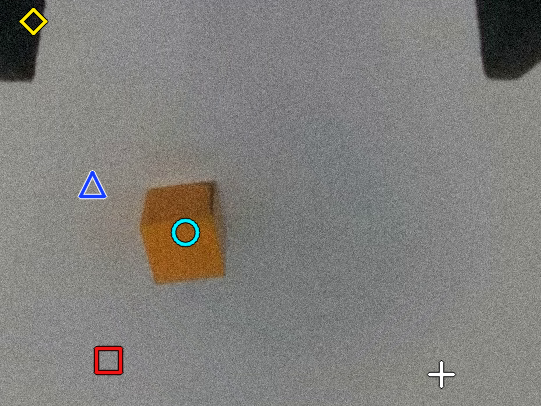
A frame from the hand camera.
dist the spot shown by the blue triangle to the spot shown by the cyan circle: 7.3 centimeters
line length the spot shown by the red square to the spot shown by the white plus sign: 26.1 centimeters
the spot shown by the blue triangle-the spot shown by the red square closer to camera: the spot shown by the blue triangle
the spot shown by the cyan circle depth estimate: 32.9 centimeters
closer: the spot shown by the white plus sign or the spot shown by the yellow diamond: the spot shown by the yellow diamond
